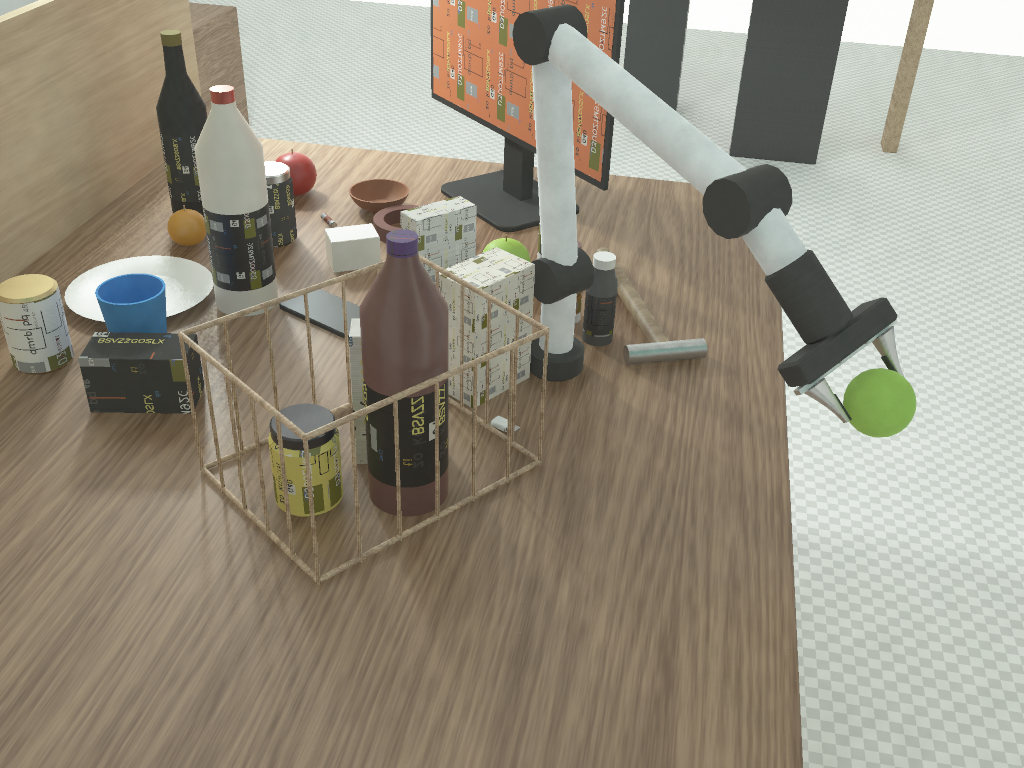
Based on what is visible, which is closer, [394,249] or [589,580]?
[394,249]

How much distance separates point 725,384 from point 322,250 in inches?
26.90

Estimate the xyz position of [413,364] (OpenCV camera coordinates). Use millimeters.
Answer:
(-96, -19, 1018)

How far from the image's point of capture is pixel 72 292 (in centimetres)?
148.5

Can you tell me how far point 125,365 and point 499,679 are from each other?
1.981 ft

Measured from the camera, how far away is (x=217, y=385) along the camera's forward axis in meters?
1.32

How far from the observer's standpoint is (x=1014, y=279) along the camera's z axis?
319.7cm

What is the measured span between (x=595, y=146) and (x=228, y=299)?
0.59 m

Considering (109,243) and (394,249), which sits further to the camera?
(109,243)

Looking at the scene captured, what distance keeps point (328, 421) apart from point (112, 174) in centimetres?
93.1

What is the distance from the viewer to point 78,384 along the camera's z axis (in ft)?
4.31

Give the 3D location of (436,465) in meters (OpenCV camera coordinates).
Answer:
(-0.078, 0.084, 1.078)

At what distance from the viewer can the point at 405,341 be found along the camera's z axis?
1002 millimetres

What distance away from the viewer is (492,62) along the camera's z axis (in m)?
1.75

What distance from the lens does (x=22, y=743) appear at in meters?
0.87

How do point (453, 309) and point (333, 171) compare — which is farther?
point (333, 171)

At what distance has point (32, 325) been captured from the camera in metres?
1.29
